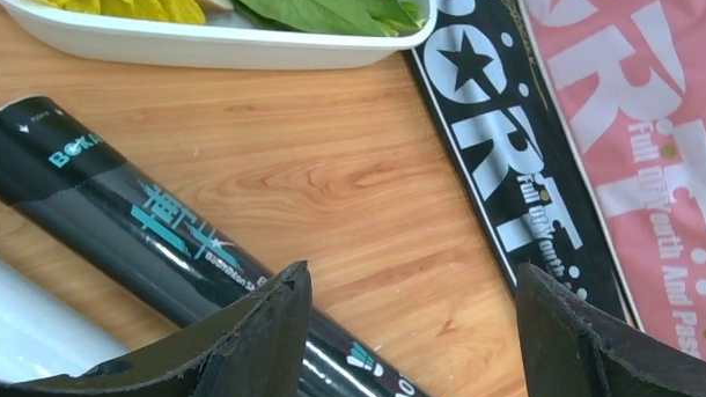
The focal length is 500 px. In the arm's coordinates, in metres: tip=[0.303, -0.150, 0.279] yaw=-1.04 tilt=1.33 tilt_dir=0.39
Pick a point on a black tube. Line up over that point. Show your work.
Black tube: at (31, 155)
Spot straight below the gripper: (232, 359)
Offset right in the picture ≈ -0.139 m
Offset up in the picture ≈ 0.097 m
Picture right, in the arm's axes = (cos(yaw), sin(yaw)) = (cos(-1.04), sin(-1.04)) = (0.506, -0.862)
Picture up, in the arm's axes = (-sin(yaw), cos(yaw)) = (0.862, 0.506)
Move = offset right × picture right + offset up × picture up = -0.139 × (0.506, -0.862) + 0.097 × (0.862, 0.506) = (0.013, 0.169) m
New position = tip + move = (0.303, -0.150) + (0.013, 0.169) = (0.316, 0.019) m
Length of the move = √(0.013² + 0.169²) = 0.169 m
Lined up before the move (within 0.02 m)? 0.169 ≥ 0.02, so no
